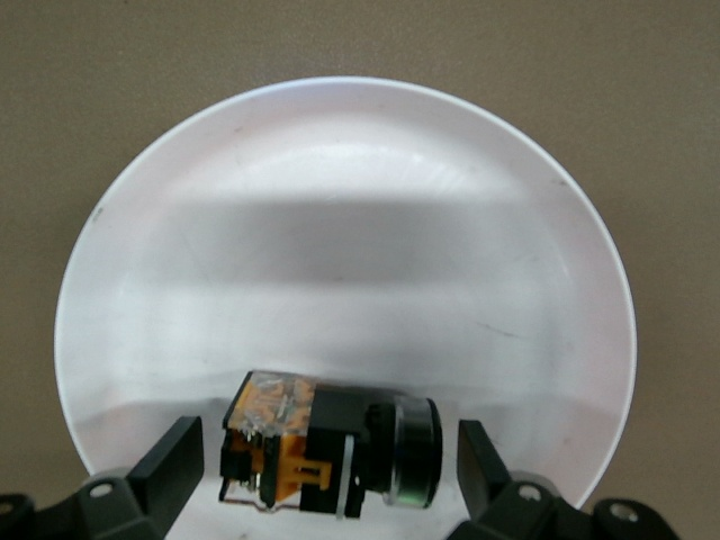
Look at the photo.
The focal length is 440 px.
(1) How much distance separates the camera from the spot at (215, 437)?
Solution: 162 millimeters
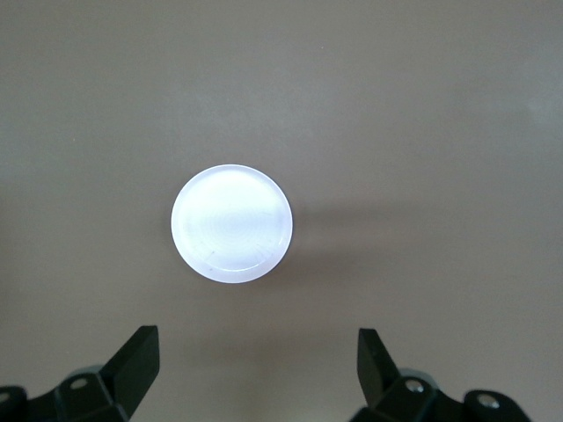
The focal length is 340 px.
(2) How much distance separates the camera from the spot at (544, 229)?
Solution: 553 millimeters
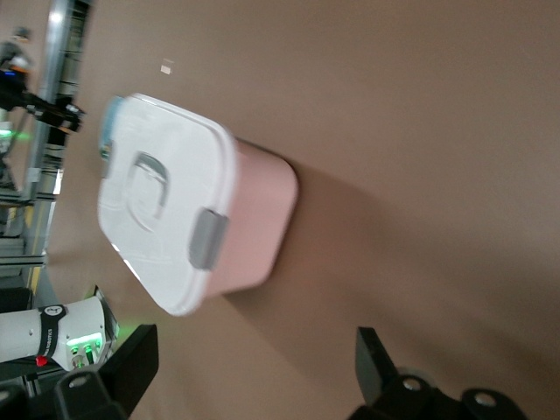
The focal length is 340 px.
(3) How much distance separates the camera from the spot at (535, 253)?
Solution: 292 millimeters
